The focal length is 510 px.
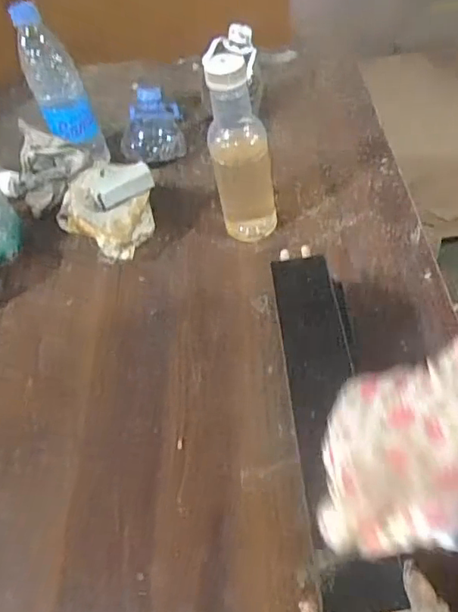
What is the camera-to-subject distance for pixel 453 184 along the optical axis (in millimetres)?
1512

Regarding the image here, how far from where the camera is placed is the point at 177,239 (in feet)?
2.16

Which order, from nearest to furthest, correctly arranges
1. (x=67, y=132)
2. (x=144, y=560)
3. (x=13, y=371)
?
(x=144, y=560) < (x=13, y=371) < (x=67, y=132)

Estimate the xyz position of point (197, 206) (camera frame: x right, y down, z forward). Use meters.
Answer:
(-0.036, -0.132, 0.682)

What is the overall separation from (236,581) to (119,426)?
179mm

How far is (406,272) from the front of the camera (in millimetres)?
558

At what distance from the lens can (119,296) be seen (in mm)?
614

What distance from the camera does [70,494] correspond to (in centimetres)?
47.3

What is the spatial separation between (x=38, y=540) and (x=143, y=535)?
0.291 ft

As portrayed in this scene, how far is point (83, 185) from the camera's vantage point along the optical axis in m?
0.64

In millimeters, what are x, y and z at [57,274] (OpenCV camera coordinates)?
(-196, -38, 643)

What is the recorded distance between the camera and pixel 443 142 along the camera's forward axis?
1.60 m

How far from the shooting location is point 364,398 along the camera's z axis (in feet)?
0.91

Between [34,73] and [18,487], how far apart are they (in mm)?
489

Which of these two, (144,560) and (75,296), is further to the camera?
(75,296)

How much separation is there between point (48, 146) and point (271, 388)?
0.44 meters

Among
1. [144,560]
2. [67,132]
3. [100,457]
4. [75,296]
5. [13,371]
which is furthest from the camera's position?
[67,132]

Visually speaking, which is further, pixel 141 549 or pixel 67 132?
pixel 67 132

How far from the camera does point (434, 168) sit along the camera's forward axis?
1.51m

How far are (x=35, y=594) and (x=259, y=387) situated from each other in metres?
0.24

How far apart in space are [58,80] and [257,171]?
28.5cm

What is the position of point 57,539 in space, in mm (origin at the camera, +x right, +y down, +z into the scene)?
(-138, 193, 452)

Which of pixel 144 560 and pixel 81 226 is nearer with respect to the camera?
pixel 144 560
